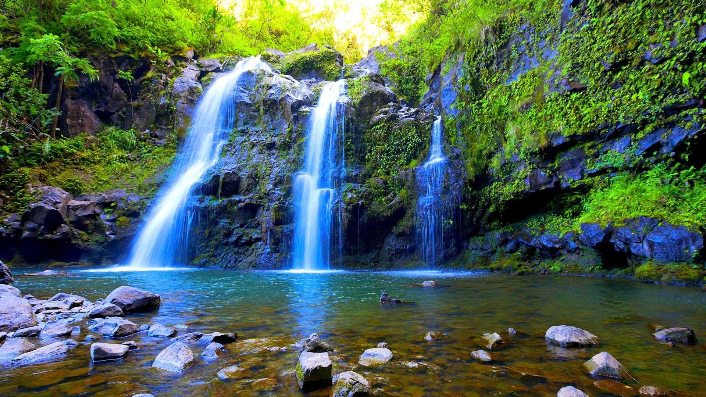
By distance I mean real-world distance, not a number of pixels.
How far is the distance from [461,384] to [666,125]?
11.4m

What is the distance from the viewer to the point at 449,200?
549 inches

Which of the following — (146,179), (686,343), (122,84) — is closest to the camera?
(686,343)

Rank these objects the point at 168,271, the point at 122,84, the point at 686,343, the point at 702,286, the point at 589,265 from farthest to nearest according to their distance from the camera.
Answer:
the point at 122,84
the point at 168,271
the point at 589,265
the point at 702,286
the point at 686,343

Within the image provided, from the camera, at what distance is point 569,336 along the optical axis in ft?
11.2

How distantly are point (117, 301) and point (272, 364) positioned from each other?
3.79 metres

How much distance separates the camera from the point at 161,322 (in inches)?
178

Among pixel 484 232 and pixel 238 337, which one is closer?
pixel 238 337

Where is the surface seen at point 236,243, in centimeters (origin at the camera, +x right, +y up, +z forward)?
(-541, -207, 1491)

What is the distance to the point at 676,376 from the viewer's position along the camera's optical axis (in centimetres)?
258

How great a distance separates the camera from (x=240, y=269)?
45.5 feet

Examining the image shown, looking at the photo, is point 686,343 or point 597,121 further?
point 597,121

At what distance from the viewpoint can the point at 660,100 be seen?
31.1ft

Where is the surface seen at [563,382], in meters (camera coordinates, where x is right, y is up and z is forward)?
(1.64, -1.44, 2.51)

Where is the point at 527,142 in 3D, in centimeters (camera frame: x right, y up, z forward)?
(684, 218, 1259)

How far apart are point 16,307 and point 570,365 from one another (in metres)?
6.56

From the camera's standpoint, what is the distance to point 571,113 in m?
11.5

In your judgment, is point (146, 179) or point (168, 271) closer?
point (168, 271)

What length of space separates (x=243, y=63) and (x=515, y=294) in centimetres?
2379

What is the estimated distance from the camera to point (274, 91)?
62.3 feet

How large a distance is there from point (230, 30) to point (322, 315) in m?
31.7

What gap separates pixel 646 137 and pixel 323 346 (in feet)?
38.7

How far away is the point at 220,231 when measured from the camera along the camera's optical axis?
1505cm
